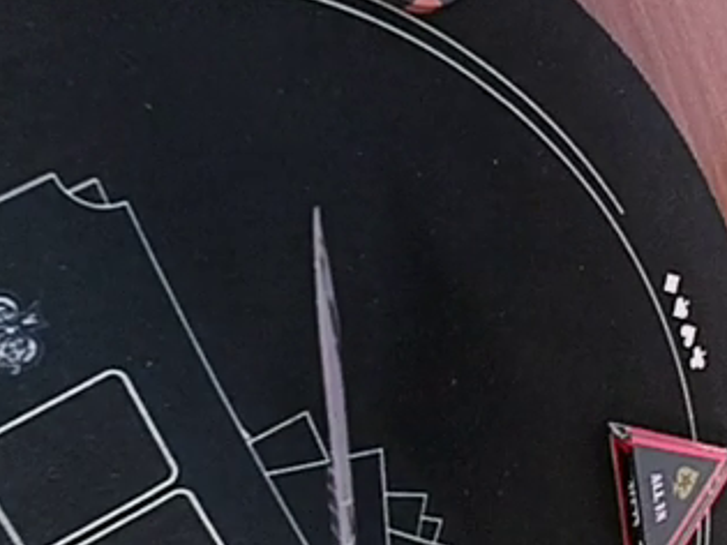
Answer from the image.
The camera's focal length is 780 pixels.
camera-to-spot at column 349, row 386 distance: 21.5 cm
camera-to-spot at column 266, row 529 distance: 20.4 cm
camera-to-spot at column 495, row 416 distance: 23.6 cm
camera-to-spot at column 77, row 324 distance: 18.3 cm
camera-to-spot at column 252, row 352 distance: 20.3 cm
camera-to-spot at column 668, row 352 distance: 27.1 cm
the spot at column 285, row 301 distance to camera: 20.7 cm
the spot at column 495, row 416–the spot at column 668, row 352 distance: 8.0 cm
